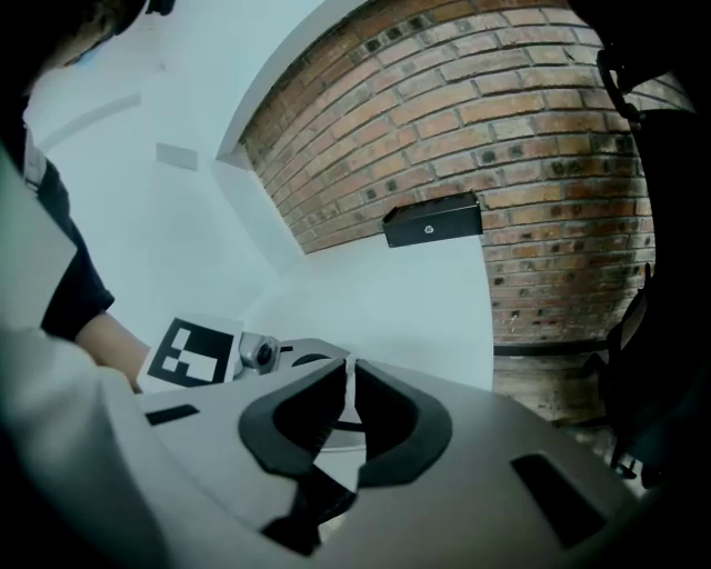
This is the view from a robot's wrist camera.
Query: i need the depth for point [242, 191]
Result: 65.8cm
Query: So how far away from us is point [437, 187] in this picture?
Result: 41.9cm
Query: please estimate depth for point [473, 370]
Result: 14.7cm
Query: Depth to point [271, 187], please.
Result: 70.5cm
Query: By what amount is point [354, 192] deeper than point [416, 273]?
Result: 22.0cm
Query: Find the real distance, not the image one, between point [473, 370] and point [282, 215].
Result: 92.7cm
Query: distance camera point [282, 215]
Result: 79.3cm
